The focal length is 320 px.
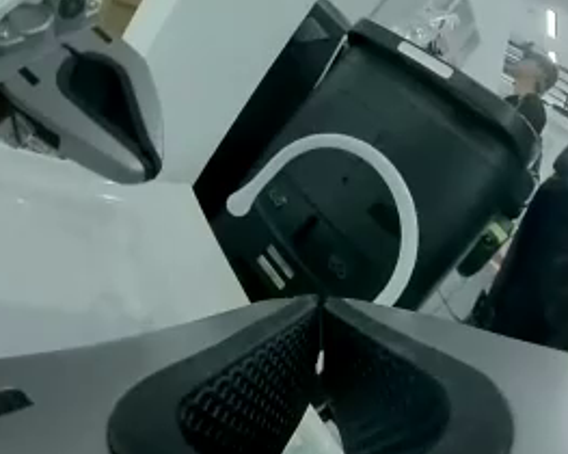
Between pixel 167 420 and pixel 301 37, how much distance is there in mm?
1045

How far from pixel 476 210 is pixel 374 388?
0.632 metres

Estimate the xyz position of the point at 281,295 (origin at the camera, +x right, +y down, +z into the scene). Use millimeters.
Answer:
(-6, 167, 823)

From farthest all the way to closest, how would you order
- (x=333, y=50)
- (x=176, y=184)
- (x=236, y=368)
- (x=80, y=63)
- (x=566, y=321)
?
1. (x=333, y=50)
2. (x=176, y=184)
3. (x=566, y=321)
4. (x=80, y=63)
5. (x=236, y=368)

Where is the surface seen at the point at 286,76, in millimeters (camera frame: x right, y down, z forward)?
(0, -475, 966)

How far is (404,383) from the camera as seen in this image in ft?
0.268

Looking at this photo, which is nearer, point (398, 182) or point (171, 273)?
point (398, 182)

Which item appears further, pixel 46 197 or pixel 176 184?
pixel 176 184

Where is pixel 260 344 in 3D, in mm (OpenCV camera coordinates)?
(-7, 33, 94)

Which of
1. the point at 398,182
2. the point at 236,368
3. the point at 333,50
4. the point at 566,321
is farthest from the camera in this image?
the point at 333,50

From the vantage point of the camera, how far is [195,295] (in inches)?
21.10

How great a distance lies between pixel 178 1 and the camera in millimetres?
441

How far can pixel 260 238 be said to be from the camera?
0.861 m

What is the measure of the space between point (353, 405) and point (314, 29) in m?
1.044

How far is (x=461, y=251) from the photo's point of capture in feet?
2.155

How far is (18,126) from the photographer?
0.585 feet

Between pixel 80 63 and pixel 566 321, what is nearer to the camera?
pixel 80 63

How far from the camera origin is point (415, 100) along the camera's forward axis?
0.611 m

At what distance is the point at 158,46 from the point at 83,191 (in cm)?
28.1

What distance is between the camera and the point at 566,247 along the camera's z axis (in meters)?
0.476

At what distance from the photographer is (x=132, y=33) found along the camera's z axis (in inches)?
22.00

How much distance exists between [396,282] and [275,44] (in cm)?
53.0

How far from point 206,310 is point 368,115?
0.507 m
